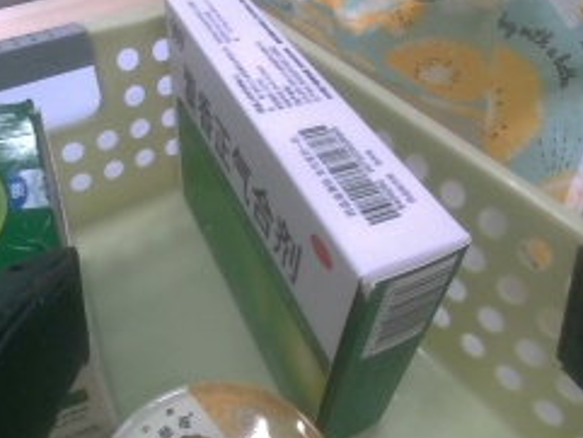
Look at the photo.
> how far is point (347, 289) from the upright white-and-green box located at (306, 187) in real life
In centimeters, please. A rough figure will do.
3cm
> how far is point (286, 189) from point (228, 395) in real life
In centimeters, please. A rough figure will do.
7cm
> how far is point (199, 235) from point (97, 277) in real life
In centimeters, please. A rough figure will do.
5cm
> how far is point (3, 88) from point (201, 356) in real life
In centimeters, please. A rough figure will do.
12cm
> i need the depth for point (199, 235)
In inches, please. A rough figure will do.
9in
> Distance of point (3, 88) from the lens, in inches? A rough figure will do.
7in
